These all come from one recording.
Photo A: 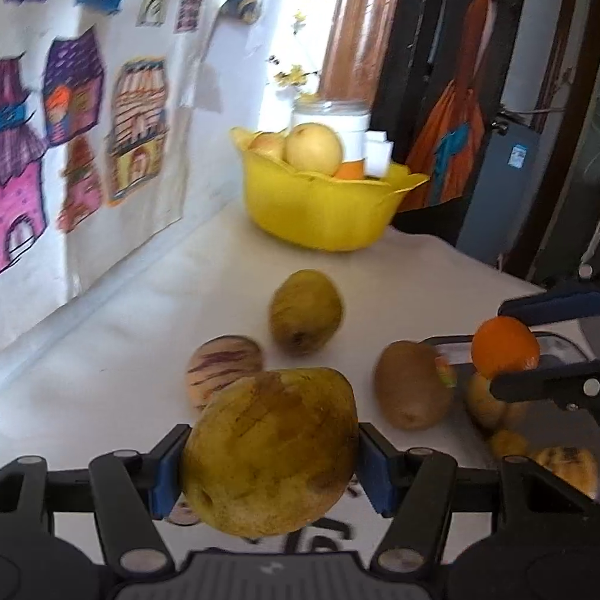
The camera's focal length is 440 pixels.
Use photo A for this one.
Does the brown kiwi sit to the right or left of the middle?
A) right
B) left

A

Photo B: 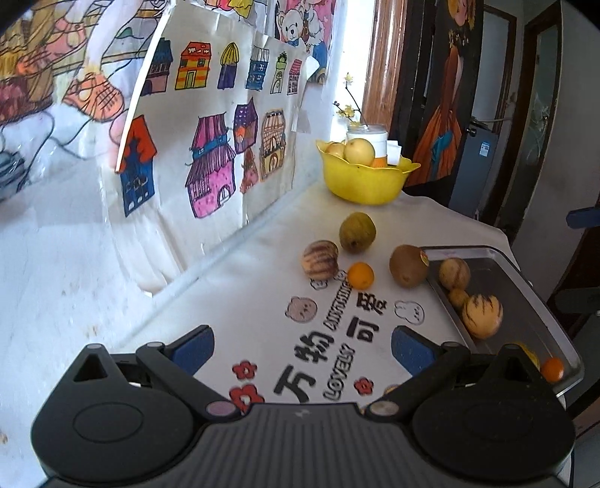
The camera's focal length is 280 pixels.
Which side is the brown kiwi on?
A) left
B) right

B

